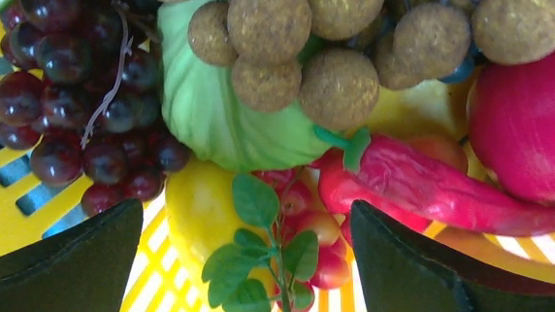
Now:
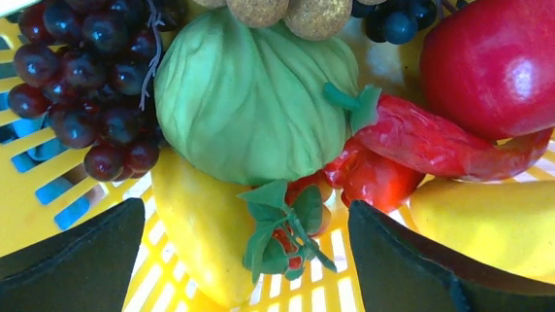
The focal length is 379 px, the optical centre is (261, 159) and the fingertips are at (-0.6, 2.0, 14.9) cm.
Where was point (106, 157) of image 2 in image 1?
[102, 196]
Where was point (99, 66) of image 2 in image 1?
[82, 101]
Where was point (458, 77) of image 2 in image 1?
[507, 128]
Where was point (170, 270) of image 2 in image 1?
[183, 296]
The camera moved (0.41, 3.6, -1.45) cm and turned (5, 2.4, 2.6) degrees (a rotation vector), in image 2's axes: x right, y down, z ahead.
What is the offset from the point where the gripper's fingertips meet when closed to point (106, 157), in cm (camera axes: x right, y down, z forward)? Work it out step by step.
In image 1: (102, 196)
Lens distortion: small
Corrected for the turn = (102, 196) rotated by (-5, -2.4, -2.6) degrees = (83, 239)
Shift in y = 239 − 157 = 82 px
Pixels from centre = 239 − 159 = 80 px
Depth = (focal length × move down − pixels from centre × move ahead) ÷ shift = (379 × 3.6 − 80 × (-1.45)) ÷ 82 = (1364.4 − (-116)) ÷ 82 = 1480.4 ÷ 82 = 18.1 cm
Right of the camera = (x − centre x) × depth ÷ focal length = (106 − 261) × 18.1 ÷ 379 = -7.4 cm
Down from the camera = (y − centre y) × depth ÷ focal length = (157 − 159) × 18.1 ÷ 379 = -0.1 cm
From the fingertips = (right, down, depth) − fingertips = (-7.4, -0.1, 18.1) − (-0.6, 2.0, 14.9) = (-6.8, -2.1, 3.2) cm
Is that point where the fingertips would close? no
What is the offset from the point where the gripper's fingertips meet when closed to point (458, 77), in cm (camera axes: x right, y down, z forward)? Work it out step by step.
In image 1: (507, 128)
Lens distortion: small
Corrected for the turn = (507, 128) rotated by (-5, -2.4, -2.6) degrees = (483, 151)
Shift in y = 151 − 77 = 74 px
Pixels from centre = 151 − 159 = -8 px
Depth = (focal length × move down − pixels from centre × move ahead) ÷ shift = (379 × 3.6 − (-8) × (-1.45)) ÷ 74 = (1364.4 − 11.6) ÷ 74 = 1352.8 ÷ 74 = 18.3 cm
Right of the camera ≈ 9.7 cm
Down from the camera ≈ -4.0 cm
From the fingertips = (right, down, depth) − fingertips = (9.7, -4.0, 18.3) − (-0.6, 2.0, 14.9) = (10.3, -6.0, 3.4) cm
Is that point where the fingertips would close? no
